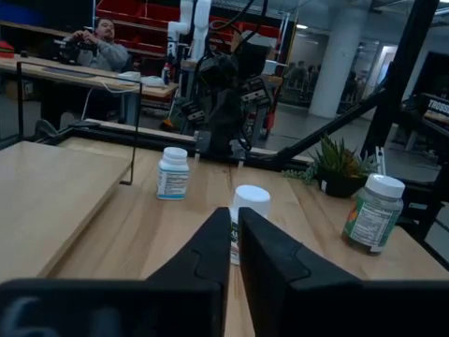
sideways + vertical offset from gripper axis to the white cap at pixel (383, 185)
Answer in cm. right: 24.0cm, down: 11.3cm
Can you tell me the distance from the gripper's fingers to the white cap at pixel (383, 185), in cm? roughly 40.6cm
